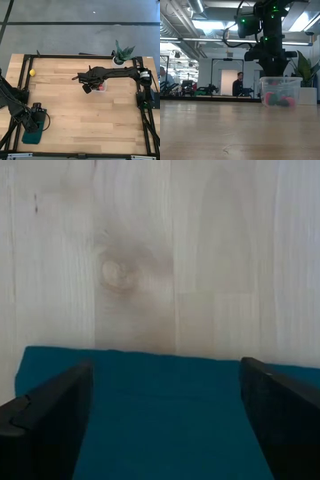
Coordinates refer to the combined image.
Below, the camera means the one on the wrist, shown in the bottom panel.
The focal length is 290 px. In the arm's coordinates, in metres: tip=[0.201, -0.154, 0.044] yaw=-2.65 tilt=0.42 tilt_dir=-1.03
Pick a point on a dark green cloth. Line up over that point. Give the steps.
Dark green cloth: pixel (156, 418)
Where the gripper would land: (154, 364)
Offset right in the picture ≈ 0.001 m
Offset up in the picture ≈ -0.028 m
Picture right, in the arm's axes = (cos(yaw), sin(yaw)) = (cos(-2.65), sin(-2.65)) = (-0.882, -0.472)
Picture up, in the arm's axes = (-sin(yaw), cos(yaw)) = (0.472, -0.882)
Move = offset right × picture right + offset up × picture up = 0.001 × (-0.882, -0.472) + (-0.028) × (0.472, -0.882) = (-0.014, 0.024) m
Goal = tip + move = (0.201, -0.154) + (-0.014, 0.024) = (0.187, -0.130) m
Length of the move = √((-0.014)² + 0.024²) = 0.028 m
Lined up before moving (within 0.02 m)? 0.028 ≥ 0.02, so no
